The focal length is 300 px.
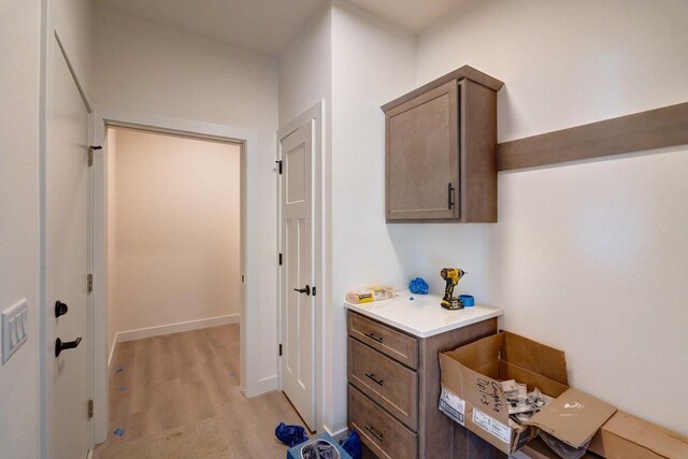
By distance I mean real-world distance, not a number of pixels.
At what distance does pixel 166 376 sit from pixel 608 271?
3359mm

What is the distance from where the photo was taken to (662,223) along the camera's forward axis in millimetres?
1159

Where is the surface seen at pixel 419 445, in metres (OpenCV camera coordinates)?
(0.35, 1.00, 1.38)

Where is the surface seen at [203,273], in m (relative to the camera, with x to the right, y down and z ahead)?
(-1.90, 0.60, 4.04)

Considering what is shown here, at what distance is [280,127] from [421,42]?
4.17ft

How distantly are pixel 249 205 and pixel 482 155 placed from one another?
1.72 meters

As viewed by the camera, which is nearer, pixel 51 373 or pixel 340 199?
pixel 51 373

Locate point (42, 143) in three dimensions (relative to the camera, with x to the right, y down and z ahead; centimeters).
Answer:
(-99, -28, 97)

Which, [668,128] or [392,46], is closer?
[668,128]

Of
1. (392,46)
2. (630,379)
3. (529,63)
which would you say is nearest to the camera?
(630,379)

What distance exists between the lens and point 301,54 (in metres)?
2.20

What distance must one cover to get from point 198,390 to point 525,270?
2642 millimetres

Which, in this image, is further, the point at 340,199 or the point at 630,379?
the point at 340,199

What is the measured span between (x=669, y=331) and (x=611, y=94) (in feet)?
3.27

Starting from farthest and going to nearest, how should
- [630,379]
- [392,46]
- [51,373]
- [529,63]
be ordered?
1. [392,46]
2. [529,63]
3. [630,379]
4. [51,373]

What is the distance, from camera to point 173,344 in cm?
348

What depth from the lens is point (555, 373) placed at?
1430 mm

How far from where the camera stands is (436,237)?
2.05 metres

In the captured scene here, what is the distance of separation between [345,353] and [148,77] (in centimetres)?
232

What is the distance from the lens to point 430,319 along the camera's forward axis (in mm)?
1523

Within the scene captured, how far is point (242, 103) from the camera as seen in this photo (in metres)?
2.42

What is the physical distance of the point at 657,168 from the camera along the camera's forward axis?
1.17 m

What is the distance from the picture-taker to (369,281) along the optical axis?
1.98 m
